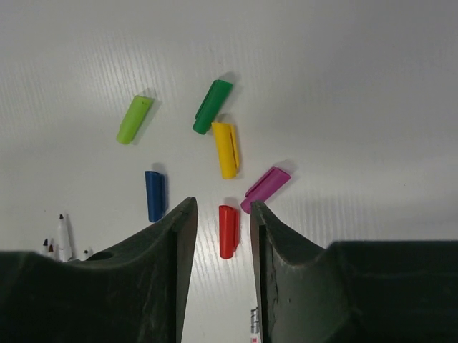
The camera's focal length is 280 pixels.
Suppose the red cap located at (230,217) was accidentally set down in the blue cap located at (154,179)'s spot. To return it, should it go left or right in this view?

Right.

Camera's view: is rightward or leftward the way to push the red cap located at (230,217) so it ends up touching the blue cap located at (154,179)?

Leftward.

